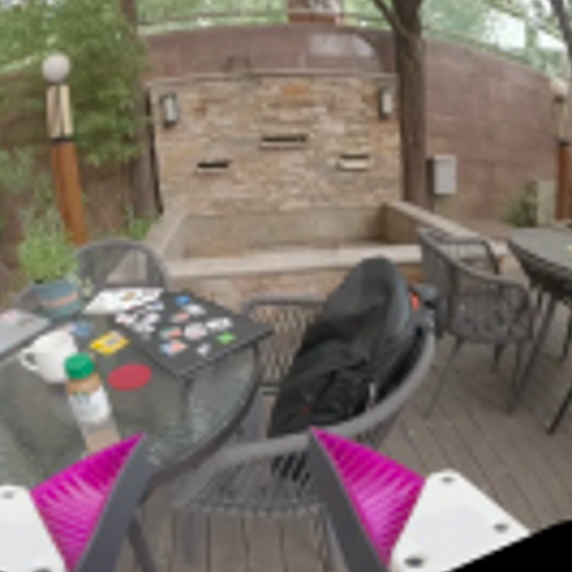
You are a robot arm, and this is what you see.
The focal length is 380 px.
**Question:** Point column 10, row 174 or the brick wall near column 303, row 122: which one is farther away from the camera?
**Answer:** Farther: the brick wall near column 303, row 122

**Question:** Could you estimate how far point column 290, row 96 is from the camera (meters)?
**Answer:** Roughly 3.399 meters from the viewpoint.

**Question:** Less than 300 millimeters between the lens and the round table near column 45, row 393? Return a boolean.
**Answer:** false

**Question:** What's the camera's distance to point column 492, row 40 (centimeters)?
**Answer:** Looks like 343.6 centimeters.

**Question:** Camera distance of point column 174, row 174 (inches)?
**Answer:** I'd say 138.1 inches.

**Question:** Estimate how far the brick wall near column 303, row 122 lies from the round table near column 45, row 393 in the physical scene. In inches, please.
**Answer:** My estimate is 137.4 inches.

